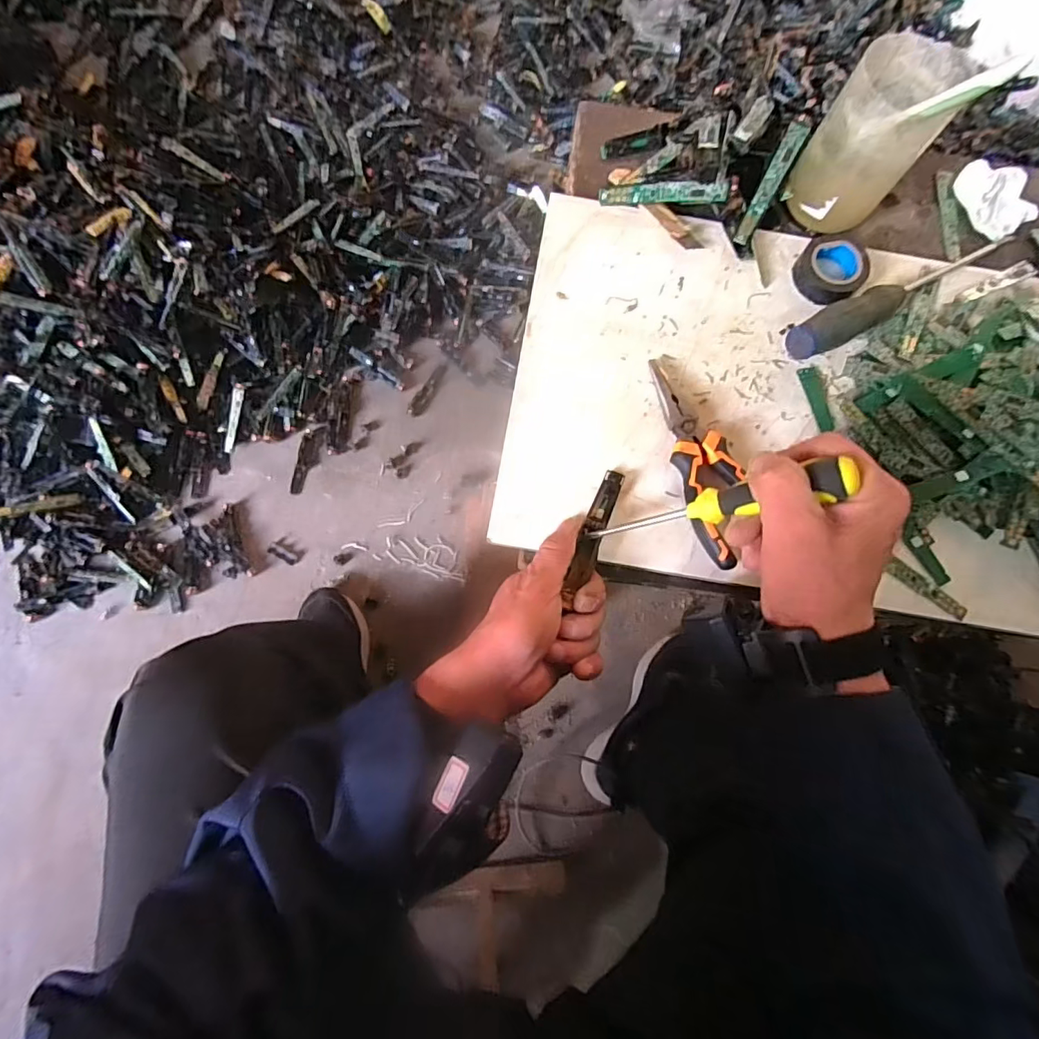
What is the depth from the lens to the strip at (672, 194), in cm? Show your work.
Edge pixels: (599, 194), (728, 193)
Actual span across the view: about 10.4 cm
Span in the image = sqrt((728 - 599)^2 + (194 - 193)^2) = 129 px
Focal length: about 520 px
Depth = focal length * actual span / span in the image = 520 * 10.4 / 129 = 41.9 cm
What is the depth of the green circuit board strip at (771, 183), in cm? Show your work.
Edge pixels: (805, 117), (736, 248)
Actual span across the view: about 11.8 cm
Span in the image = sqrt((805 - 736)^2 + (248 - 117)^2) = 148 px
Depth = focal length * actual span / span in the image = 520 * 11.8 / 148 = 41.5 cm
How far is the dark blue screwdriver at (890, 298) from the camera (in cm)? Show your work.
Edge pixels: (797, 360), (1015, 235)
Actual span across the view: about 19.5 cm
Span in the image = sqrt((1015 - 797)^2 + (360 - 235)^2) = 251 px
Depth = focal length * actual span / span in the image = 520 * 19.5 / 251 = 40.4 cm
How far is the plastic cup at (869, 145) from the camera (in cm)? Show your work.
Edge pixels: (935, 41), (815, 233)
Actual span across the view: about 17.3 cm
Span in the image = sqrt((935 - 815)^2 + (233 - 41)^2) = 226 px
Depth = focal length * actual span / span in the image = 520 * 17.3 / 226 = 39.8 cm
